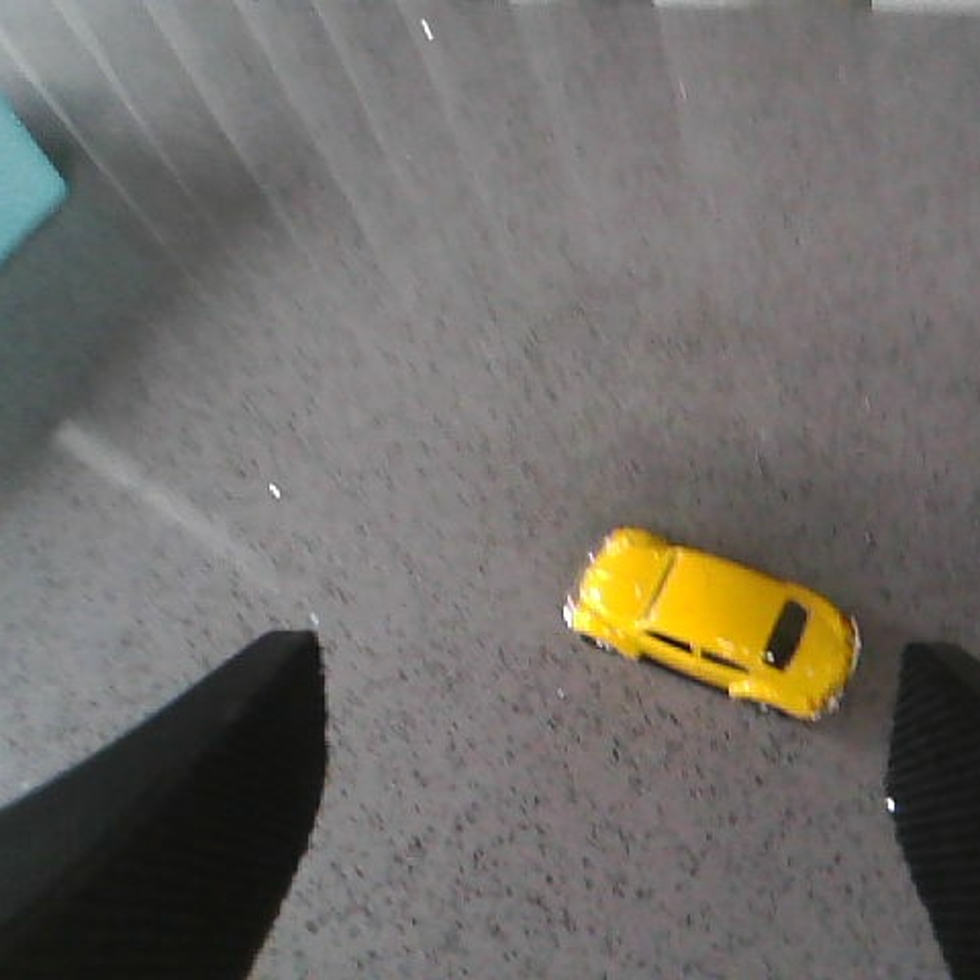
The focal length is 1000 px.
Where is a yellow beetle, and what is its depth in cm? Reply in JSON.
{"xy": [762, 638], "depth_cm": 35.8}
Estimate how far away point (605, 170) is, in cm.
54.3
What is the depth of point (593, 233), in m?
0.521
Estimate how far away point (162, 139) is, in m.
0.654
